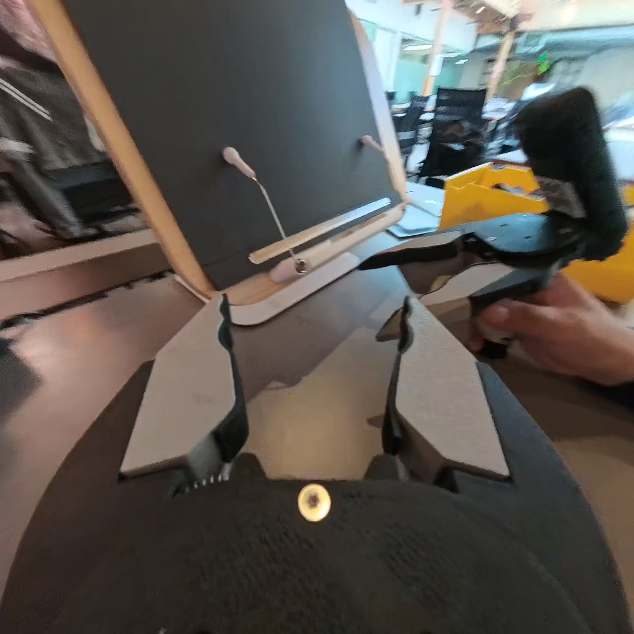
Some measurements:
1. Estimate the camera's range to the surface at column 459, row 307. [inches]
6.9 inches
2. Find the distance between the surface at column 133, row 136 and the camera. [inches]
5.9 inches
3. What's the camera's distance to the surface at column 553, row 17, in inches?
173.8 inches
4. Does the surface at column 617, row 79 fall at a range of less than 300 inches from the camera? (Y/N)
Y
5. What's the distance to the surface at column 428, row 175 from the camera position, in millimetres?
2033 millimetres
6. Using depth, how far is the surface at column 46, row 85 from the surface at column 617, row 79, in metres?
7.107 metres
